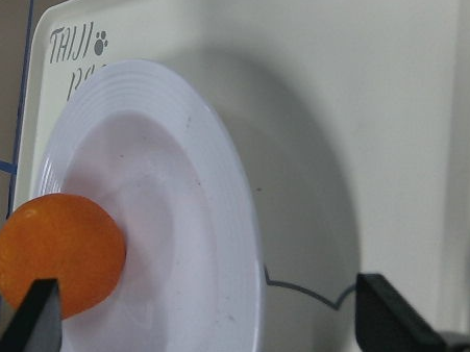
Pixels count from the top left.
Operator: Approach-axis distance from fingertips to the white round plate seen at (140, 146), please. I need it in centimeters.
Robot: around 13.9 centimeters
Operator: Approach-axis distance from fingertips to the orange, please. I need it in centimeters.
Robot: around 10.6 centimeters
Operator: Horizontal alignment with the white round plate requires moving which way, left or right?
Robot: left
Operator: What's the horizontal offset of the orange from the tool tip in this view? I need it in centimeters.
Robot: left 7.2 centimeters
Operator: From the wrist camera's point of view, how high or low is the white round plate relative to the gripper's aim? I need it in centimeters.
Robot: up 2.2 centimeters
